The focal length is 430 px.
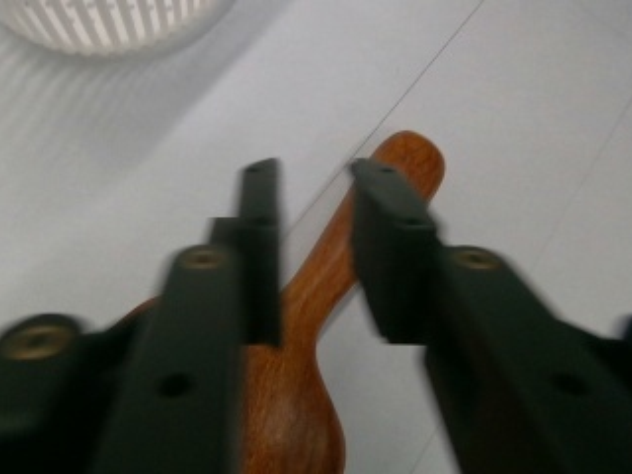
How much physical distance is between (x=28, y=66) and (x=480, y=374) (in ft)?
0.651

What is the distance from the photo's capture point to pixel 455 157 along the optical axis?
7.88 inches

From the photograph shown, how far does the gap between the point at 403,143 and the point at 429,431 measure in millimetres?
114

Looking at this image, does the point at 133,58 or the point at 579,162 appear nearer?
the point at 133,58

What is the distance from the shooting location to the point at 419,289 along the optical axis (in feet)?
0.283

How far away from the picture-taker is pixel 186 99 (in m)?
0.179

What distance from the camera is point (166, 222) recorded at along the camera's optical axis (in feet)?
0.544

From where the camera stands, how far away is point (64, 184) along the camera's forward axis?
6.32 inches

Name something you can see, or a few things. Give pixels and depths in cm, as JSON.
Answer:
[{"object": "wooden spoon", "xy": [305, 326], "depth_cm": 13.7}]

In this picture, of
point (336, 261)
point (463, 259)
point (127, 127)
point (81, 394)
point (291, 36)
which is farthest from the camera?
point (291, 36)

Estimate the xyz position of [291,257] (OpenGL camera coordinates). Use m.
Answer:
(-0.010, -0.008, -0.173)

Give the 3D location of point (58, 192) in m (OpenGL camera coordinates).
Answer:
(-0.100, 0.017, -0.159)

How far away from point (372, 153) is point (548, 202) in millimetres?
86

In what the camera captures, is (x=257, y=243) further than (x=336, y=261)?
No

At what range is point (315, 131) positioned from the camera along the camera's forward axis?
0.619ft

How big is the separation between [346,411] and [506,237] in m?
0.103

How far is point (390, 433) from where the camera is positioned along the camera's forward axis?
0.164m

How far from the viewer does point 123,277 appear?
15.7 cm
